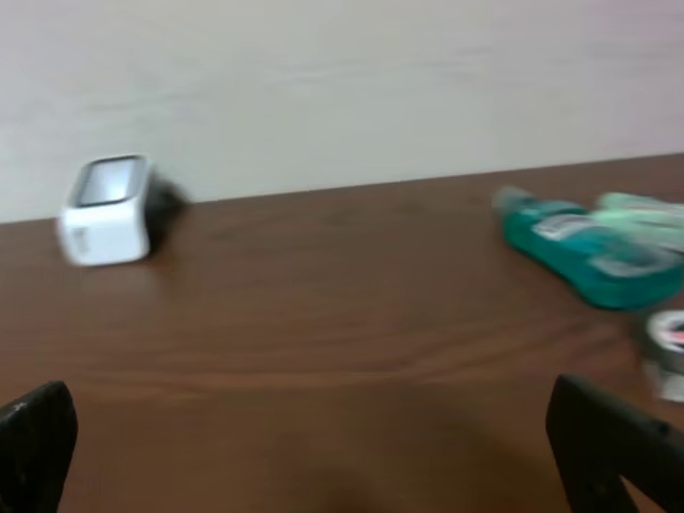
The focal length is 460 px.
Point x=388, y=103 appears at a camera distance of 53.4 centimeters.
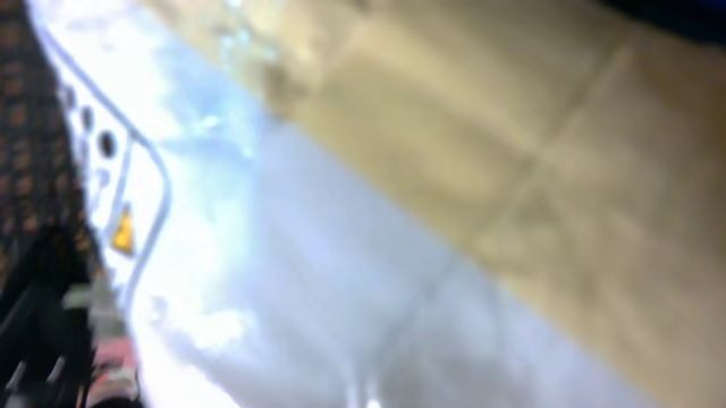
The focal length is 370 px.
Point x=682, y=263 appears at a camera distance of 16.8 centimeters.
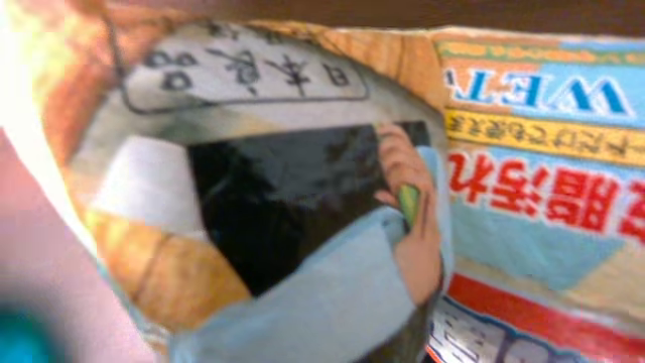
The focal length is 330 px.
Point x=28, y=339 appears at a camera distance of 11.5 centimeters.
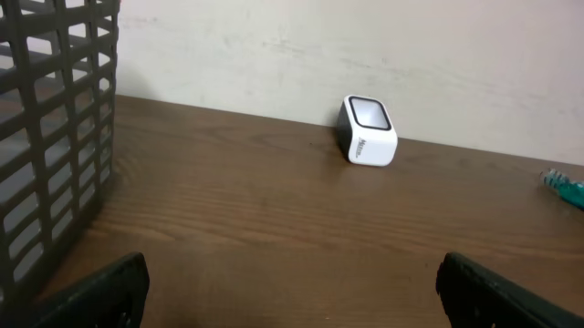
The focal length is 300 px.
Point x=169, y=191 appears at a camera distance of 35.4 centimeters.
